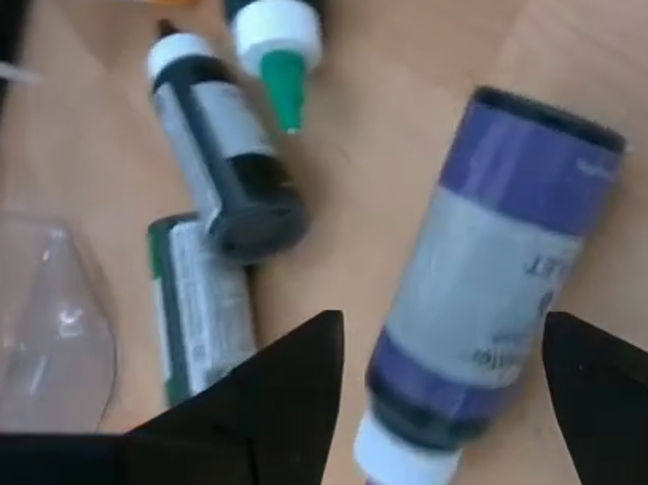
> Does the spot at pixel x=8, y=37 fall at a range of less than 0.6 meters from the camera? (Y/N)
Y
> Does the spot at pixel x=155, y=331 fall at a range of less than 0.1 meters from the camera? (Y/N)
N
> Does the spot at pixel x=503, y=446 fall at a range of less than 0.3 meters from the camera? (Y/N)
Y
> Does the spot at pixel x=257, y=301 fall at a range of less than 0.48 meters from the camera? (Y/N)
Y
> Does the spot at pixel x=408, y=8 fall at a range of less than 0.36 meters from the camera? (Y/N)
Y
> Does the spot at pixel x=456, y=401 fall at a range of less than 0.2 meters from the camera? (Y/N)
Y
